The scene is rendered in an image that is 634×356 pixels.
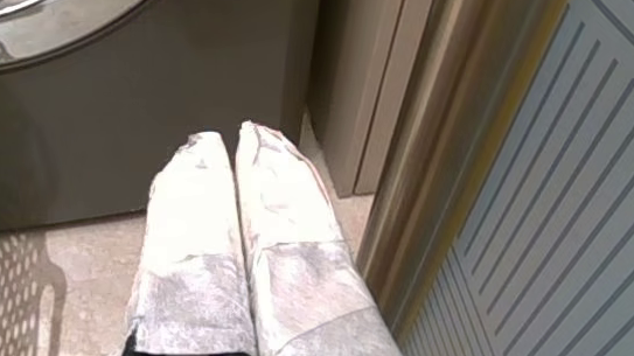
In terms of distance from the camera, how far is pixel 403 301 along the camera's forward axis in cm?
49.0

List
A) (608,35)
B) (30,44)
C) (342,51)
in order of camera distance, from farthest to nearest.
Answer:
1. (342,51)
2. (30,44)
3. (608,35)

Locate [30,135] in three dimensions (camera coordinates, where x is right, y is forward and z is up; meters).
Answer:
(-0.297, 0.750, 0.044)

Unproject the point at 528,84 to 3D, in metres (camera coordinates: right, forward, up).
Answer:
(0.085, 0.334, 0.039)

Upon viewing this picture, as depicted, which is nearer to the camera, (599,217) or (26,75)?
(599,217)

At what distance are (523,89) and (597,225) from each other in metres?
0.07

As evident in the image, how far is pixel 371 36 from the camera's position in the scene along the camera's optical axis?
773mm

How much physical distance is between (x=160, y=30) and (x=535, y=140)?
1.459 feet

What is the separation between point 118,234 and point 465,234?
0.59 m

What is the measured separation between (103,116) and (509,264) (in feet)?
1.65

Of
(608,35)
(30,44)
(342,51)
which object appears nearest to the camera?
(608,35)

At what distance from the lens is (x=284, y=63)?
78.7 cm

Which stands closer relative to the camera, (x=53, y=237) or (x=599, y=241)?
(x=599, y=241)

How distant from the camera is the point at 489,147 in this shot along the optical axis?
14.52 inches

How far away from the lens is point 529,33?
320 millimetres

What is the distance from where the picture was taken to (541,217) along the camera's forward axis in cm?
34.1

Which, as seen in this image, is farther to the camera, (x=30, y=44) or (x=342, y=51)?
(x=342, y=51)

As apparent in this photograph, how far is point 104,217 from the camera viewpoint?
90.9 centimetres

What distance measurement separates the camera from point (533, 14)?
12.37 inches

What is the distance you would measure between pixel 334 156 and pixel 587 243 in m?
0.65

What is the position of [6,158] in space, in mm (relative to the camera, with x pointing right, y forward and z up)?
(-333, 769, 22)

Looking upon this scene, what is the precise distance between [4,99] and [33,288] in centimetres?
26.2

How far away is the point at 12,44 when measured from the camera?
0.64 m
